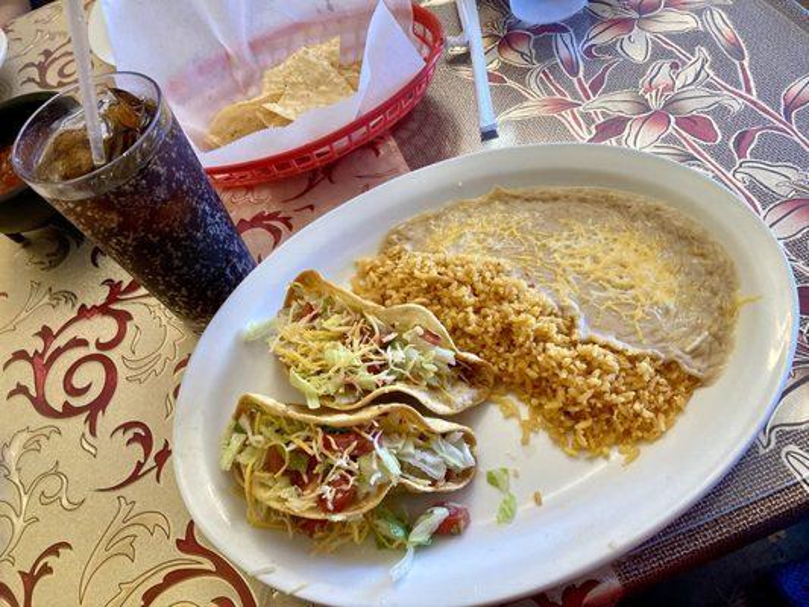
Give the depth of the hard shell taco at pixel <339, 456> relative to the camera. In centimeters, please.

46.4 cm

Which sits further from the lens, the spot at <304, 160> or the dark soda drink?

the spot at <304, 160>

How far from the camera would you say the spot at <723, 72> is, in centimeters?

64.5 cm

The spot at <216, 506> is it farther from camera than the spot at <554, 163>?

no

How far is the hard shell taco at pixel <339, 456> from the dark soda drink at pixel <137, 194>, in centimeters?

16.6 cm

